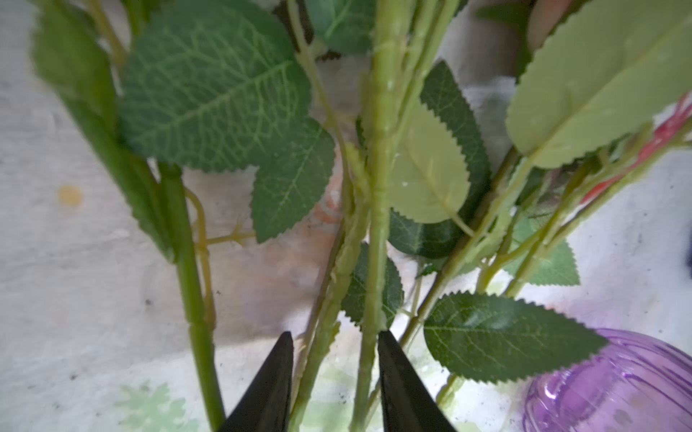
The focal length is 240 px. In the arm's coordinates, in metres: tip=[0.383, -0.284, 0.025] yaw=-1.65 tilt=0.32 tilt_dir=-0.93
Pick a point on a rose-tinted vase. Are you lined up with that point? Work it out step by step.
Rose-tinted vase: pixel (587, 398)
Where the gripper would land: (335, 334)
Gap right in the picture ~ 0.134 m
Gap up in the picture ~ -0.053 m
Picture right, in the arm's axes = (cos(yaw), sin(yaw)) = (cos(-1.65), sin(-1.65)) = (-0.079, -0.997)
Picture up, in the arm's axes = (-sin(yaw), cos(yaw)) = (0.997, -0.079)
Move = gap right * picture right + gap up * picture up = 0.134 * (-0.079, -0.997) + (-0.053) * (0.997, -0.079) = (-0.063, -0.129) m
Goal = tip + move = (0.383, -0.284) + (-0.063, -0.129) = (0.320, -0.413) m
Length of the move = sqrt((-0.063)**2 + (-0.129)**2) = 0.144 m
Lined up (within 0.02 m)? 0.144 >= 0.02, so no
